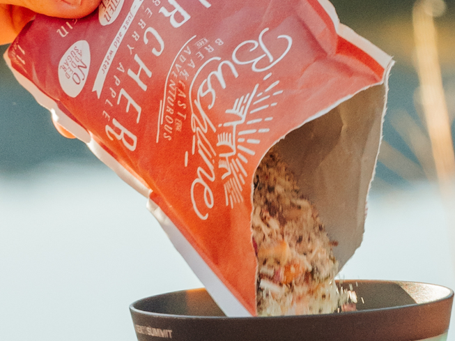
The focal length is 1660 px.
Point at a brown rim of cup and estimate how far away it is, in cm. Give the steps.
Location: (297, 332)
Opposite edges: (136, 329), (451, 311)
Apparent size = √((451 - 136)² + (329 - 311)²) = 316 px
Physical size ≈ 10.7 cm
Depth = focal length × physical size / apparent size = 1660 × 10.7 / 316 = 56.2 cm
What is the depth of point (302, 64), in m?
0.598
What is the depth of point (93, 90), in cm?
63.5
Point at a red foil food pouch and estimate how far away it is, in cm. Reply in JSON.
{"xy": [207, 64], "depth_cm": 59.9}
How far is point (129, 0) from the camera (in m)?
0.627
